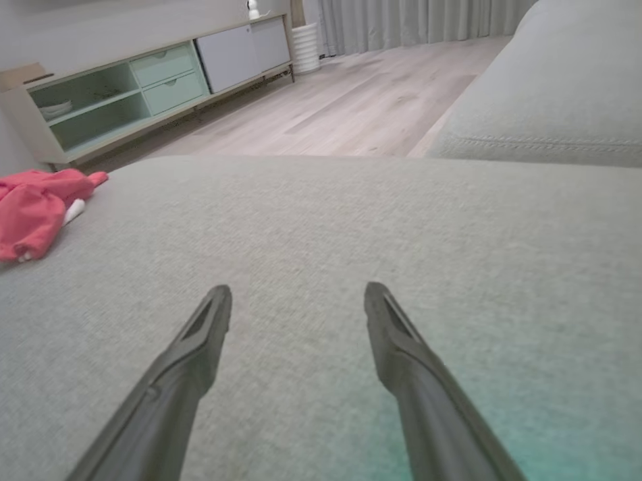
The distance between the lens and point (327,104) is 2.06 m.
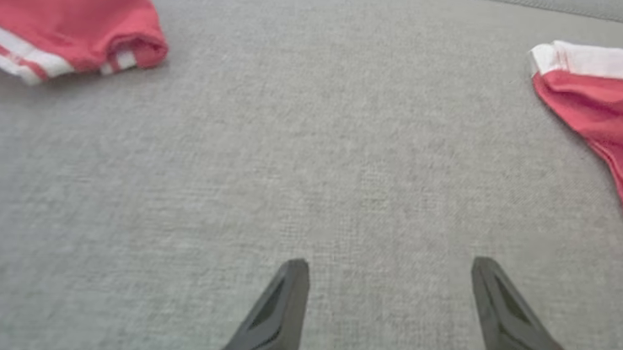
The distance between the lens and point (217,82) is 0.20 m.
